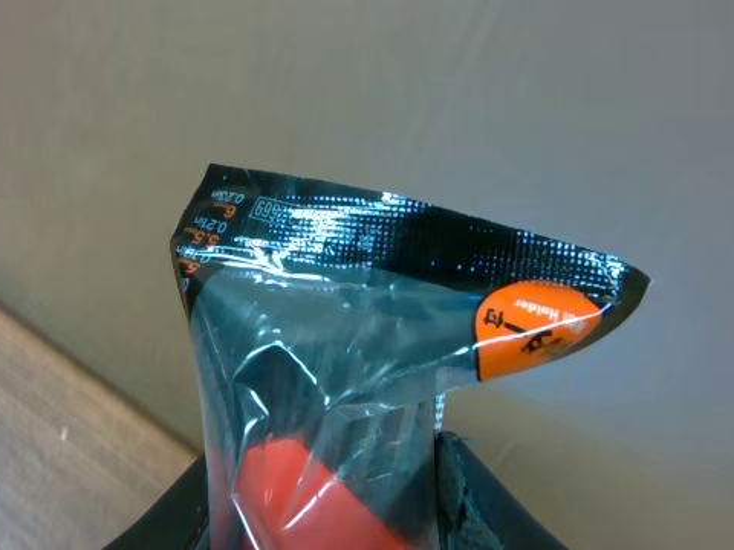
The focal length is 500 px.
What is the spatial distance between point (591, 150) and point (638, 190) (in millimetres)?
17

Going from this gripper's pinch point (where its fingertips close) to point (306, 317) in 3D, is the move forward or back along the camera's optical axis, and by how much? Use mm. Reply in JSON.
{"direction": "back", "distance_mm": 21}

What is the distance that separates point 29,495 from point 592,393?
233 mm

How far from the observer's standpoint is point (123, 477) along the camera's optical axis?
0.230 m

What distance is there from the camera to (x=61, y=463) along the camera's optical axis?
224 mm

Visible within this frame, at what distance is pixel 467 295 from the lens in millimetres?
71

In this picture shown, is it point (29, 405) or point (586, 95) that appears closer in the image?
point (586, 95)

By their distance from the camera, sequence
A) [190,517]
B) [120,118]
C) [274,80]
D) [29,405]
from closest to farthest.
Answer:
1. [190,517]
2. [274,80]
3. [120,118]
4. [29,405]

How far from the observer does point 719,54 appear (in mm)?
127

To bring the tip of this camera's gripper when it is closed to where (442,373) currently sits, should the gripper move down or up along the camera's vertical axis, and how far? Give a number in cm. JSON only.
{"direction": "up", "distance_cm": 2.1}

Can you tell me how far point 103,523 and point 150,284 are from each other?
10.9 cm

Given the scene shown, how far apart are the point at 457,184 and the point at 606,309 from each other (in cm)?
10.3

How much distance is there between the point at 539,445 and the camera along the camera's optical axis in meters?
0.185

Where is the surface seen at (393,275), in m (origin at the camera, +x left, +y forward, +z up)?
(-0.004, 0.075, 0.000)

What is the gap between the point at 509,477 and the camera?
0.194m

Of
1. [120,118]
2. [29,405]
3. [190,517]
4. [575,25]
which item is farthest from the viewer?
[29,405]

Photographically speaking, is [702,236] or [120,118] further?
[120,118]

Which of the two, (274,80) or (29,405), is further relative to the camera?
(29,405)

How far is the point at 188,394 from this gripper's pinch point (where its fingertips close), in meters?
0.189

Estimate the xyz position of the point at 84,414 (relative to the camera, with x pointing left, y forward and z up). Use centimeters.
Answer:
(14.7, 24.9, -7.3)

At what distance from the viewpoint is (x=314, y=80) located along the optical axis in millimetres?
173

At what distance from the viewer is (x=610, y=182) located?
147 millimetres

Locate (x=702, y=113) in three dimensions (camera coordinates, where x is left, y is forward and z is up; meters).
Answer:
(-0.088, 0.133, 0.042)

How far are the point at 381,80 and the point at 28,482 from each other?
0.743 feet

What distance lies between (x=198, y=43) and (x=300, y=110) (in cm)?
5.1

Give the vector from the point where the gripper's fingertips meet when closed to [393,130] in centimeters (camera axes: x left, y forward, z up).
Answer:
(-1.4, 7.3, 8.3)

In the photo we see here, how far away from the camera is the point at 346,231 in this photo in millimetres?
77
